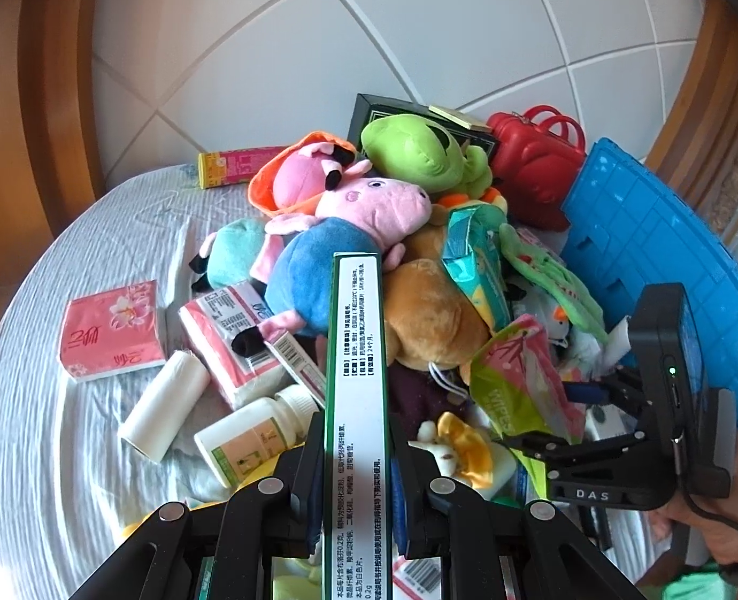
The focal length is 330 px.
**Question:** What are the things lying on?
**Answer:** A table with a pale, wrinkled cover

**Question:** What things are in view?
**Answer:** There are plush toys, tissue packs, a white bottle, a white roll, a long box, a red bag and a blue bin.

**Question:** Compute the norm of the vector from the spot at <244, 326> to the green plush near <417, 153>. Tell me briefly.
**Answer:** Just about 27.0 centimetres.

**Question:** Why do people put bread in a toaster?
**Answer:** They do it to make the bread warm, brown and crisp.

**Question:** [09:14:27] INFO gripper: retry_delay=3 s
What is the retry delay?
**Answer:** The retry delay is 3 s.

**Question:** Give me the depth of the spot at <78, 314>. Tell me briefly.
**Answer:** I'd estimate 24.5 centimetres.

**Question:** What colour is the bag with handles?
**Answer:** Red

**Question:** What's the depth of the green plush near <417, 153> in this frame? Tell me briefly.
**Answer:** 35.9 centimetres from the camera.

